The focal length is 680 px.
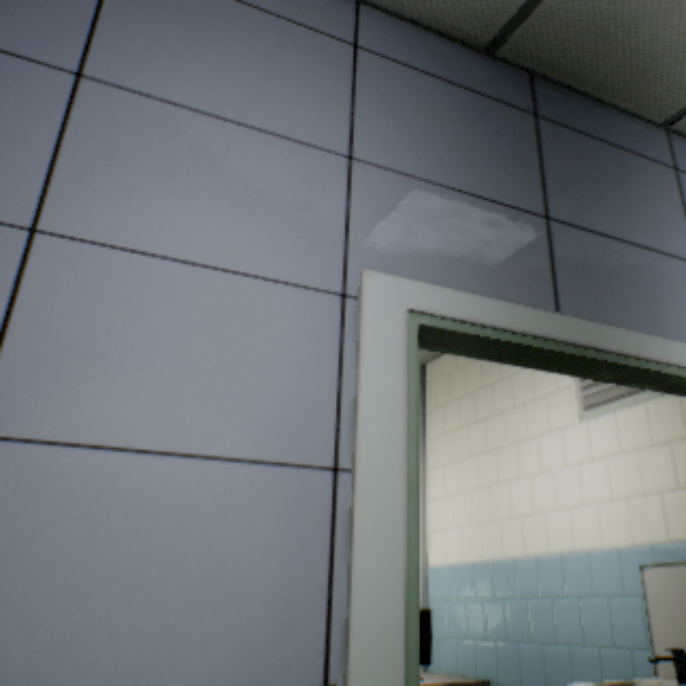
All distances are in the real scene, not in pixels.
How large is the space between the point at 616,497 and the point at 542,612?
3.21ft

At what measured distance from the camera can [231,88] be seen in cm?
206

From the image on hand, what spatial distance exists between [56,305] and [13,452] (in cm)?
34

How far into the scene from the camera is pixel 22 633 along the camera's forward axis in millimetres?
1498

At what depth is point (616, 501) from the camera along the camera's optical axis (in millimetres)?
4004

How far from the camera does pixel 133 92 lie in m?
1.92

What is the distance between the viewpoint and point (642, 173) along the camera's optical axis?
2800 millimetres

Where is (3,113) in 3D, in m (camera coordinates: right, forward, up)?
(-0.85, 1.76, 0.59)

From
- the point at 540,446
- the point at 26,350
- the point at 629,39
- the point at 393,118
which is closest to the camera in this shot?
the point at 26,350

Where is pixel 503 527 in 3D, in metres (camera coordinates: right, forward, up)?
(1.16, 4.97, -1.26)

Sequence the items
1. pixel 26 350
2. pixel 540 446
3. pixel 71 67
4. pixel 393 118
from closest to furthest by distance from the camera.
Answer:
1. pixel 26 350
2. pixel 71 67
3. pixel 393 118
4. pixel 540 446

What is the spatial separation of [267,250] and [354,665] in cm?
105

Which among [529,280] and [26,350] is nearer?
[26,350]

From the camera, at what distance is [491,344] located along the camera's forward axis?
2224 millimetres

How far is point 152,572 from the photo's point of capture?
1.62 m

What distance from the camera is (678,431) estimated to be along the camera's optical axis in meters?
3.64

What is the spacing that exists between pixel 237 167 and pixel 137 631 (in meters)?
1.18

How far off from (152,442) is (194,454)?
10 centimetres

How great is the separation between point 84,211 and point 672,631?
3.42 meters

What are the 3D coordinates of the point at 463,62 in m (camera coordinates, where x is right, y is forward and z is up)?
(0.48, 2.54, 1.12)

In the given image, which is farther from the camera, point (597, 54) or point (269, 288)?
point (597, 54)

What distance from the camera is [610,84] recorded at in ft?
8.84

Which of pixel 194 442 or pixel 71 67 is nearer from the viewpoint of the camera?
pixel 194 442
